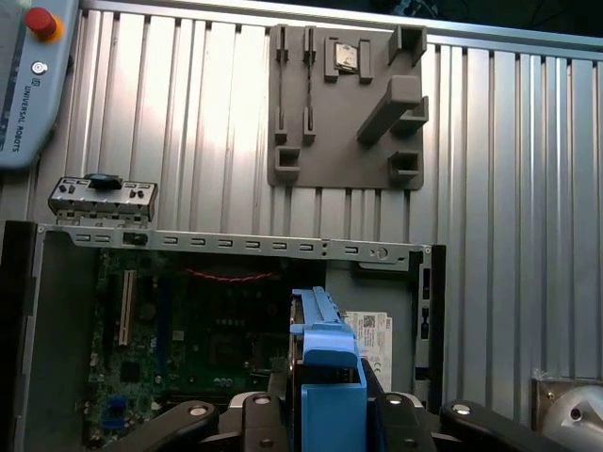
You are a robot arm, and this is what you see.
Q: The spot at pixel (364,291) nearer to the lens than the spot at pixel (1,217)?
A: yes
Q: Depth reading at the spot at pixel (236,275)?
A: about 313 mm
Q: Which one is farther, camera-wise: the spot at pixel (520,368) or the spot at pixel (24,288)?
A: the spot at pixel (520,368)
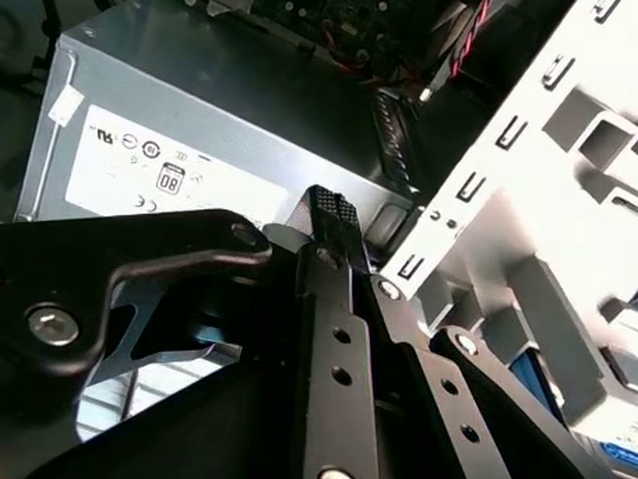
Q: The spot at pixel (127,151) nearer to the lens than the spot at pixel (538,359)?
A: yes
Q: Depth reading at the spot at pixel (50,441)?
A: about 66 mm
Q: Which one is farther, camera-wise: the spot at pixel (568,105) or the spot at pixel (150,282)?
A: the spot at pixel (568,105)
